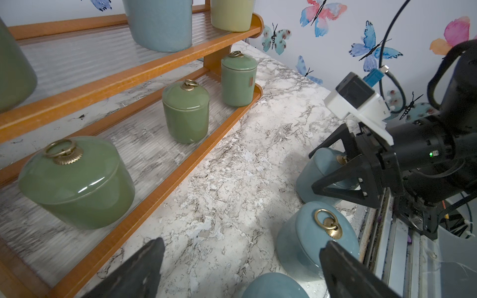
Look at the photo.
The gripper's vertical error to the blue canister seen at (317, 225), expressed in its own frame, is 6.3 cm down.
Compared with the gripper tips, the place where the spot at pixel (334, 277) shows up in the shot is lower.
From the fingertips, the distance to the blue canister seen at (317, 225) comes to 12.6 cm.
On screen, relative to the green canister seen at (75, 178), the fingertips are lower.
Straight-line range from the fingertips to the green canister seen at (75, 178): 16.3 cm.
